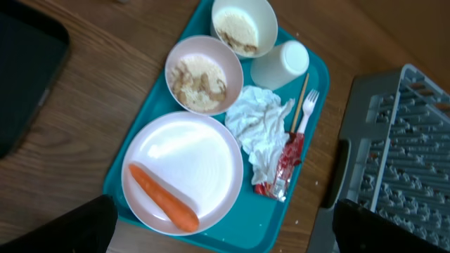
Q1. If the carrot and the cup got mixed up and traded places, where would the carrot sit relative to the cup afterward, right or left?
A1. right

Q2. From the camera's view, which side of the red wrapper should I push, right or left, to slide it away from the carrot?
A2. left

